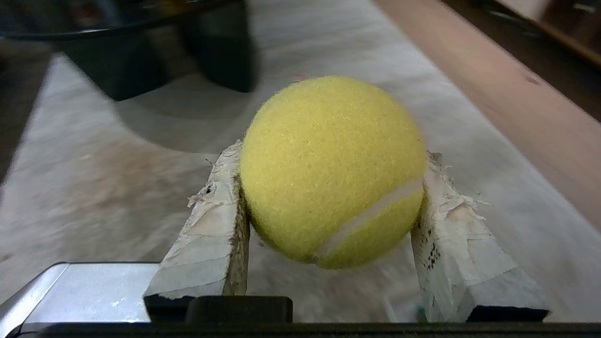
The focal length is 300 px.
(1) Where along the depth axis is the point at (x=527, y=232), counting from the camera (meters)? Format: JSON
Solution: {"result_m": 0.748}
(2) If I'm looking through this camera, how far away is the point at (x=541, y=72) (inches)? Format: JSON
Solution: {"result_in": 43.6}
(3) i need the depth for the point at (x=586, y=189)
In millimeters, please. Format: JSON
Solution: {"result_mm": 812}
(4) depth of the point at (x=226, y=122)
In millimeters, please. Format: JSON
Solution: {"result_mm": 1049}
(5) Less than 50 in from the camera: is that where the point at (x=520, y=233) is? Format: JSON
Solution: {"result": true}
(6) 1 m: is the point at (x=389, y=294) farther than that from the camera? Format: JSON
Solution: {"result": false}
